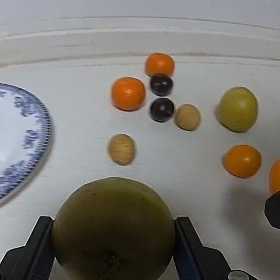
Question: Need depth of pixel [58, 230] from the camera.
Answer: 0.099 m

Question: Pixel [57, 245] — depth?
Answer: 0.098 m

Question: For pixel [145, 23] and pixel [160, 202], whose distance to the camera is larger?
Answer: pixel [145, 23]

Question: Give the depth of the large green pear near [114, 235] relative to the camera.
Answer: 0.093 m

